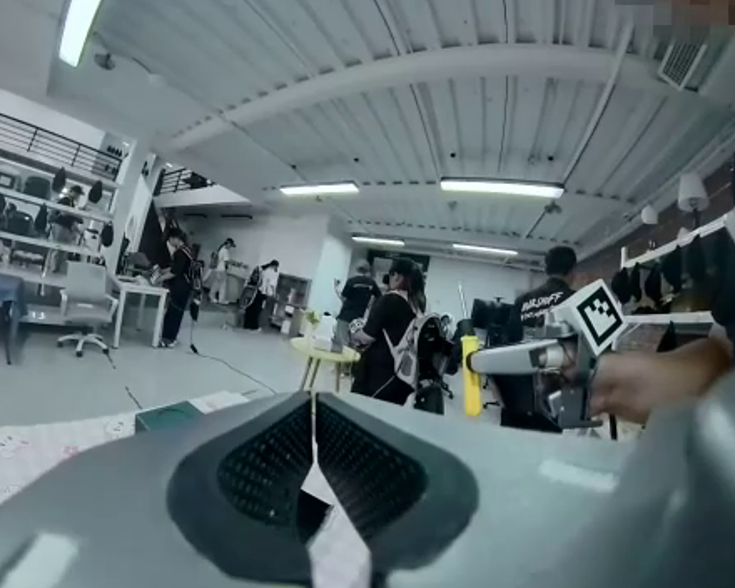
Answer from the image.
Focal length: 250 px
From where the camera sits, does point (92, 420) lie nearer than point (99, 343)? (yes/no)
yes

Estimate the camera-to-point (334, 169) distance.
roughly 10.7ft

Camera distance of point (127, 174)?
roughly 6.8ft

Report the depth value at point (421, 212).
roughly 14.5ft

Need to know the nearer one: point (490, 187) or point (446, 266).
point (490, 187)

